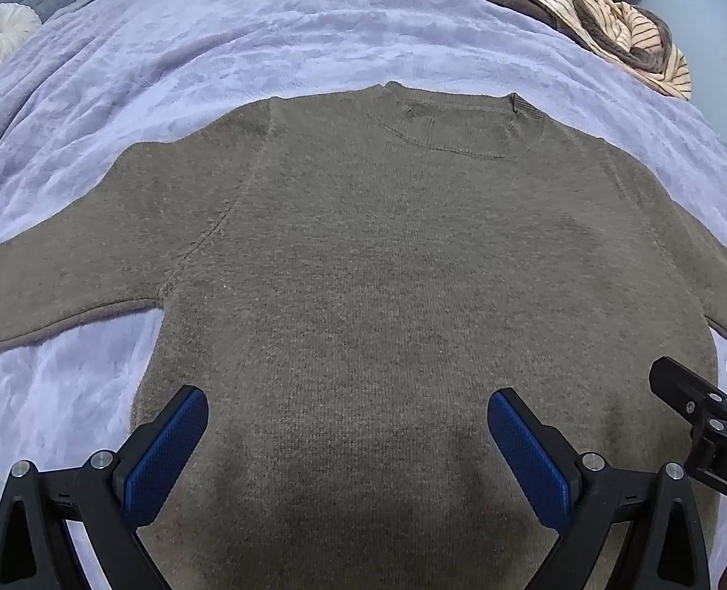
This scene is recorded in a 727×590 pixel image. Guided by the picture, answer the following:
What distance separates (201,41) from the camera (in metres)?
0.32

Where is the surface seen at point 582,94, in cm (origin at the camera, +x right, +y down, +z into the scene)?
(26.0, -23.2, 27.7)

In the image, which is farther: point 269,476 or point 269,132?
point 269,132

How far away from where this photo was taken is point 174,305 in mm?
175

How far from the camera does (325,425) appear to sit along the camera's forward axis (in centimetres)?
14.8

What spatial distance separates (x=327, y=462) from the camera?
0.458 feet

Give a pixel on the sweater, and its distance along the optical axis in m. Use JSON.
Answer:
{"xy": [397, 275], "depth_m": 0.188}

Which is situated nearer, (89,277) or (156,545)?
(156,545)

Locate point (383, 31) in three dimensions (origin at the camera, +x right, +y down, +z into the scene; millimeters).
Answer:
(30, -332, 327)

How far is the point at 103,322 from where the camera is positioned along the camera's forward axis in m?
0.18

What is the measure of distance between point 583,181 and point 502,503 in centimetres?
25.6

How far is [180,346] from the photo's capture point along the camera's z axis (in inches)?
6.41

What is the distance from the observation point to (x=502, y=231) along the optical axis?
205mm

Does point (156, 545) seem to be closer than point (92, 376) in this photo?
Yes

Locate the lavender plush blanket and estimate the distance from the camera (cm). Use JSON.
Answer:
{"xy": [233, 30], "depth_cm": 32.2}

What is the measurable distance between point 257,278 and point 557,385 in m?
0.18

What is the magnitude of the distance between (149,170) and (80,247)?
85mm

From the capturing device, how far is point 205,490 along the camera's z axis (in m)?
0.13

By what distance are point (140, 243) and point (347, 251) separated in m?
0.15
